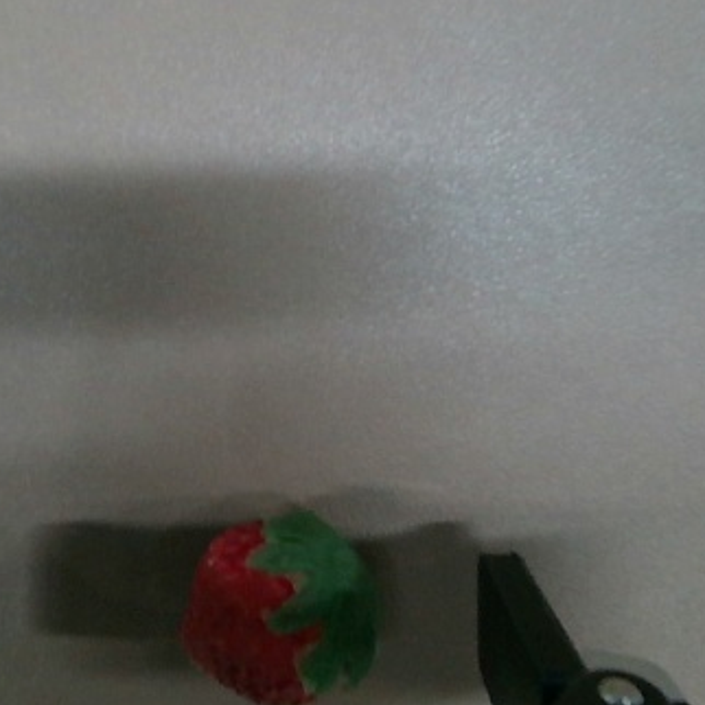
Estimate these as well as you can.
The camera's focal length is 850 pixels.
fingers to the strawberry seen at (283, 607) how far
Around 1.0 in.
